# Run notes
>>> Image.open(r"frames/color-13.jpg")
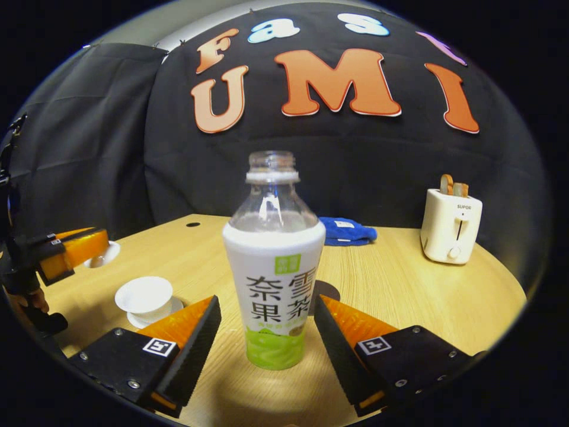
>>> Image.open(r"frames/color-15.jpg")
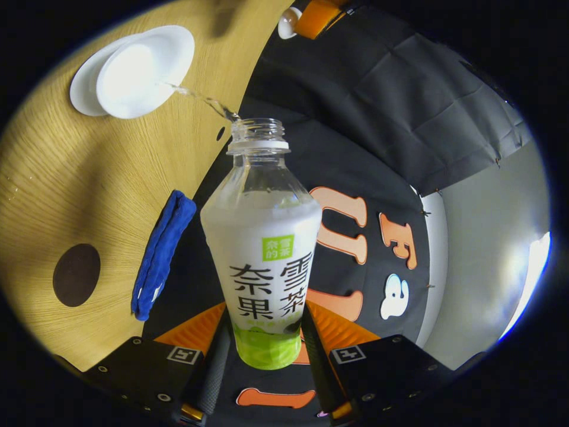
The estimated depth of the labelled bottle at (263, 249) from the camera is 75 millimetres.
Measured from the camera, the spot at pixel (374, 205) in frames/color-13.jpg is 497 millimetres away.
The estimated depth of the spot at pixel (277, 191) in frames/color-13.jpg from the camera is 107 millimetres.
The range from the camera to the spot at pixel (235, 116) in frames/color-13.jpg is 543 millimetres.
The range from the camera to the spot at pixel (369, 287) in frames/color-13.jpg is 284 millimetres.
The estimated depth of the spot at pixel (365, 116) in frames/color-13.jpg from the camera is 413 millimetres.
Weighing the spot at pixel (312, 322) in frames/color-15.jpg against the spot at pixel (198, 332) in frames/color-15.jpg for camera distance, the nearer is the spot at pixel (198, 332) in frames/color-15.jpg.
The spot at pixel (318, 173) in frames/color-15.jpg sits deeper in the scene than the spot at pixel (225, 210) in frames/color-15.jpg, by 587 millimetres.
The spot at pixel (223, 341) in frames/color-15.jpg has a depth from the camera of 86 millimetres.
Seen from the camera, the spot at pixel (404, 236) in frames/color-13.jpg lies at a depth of 456 millimetres.
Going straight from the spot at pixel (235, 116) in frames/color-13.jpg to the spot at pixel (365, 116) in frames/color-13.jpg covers 410 millimetres.
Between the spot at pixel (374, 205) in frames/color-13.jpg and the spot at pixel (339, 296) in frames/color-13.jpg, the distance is 330 millimetres.
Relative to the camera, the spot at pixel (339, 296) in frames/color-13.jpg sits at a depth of 272 millimetres.
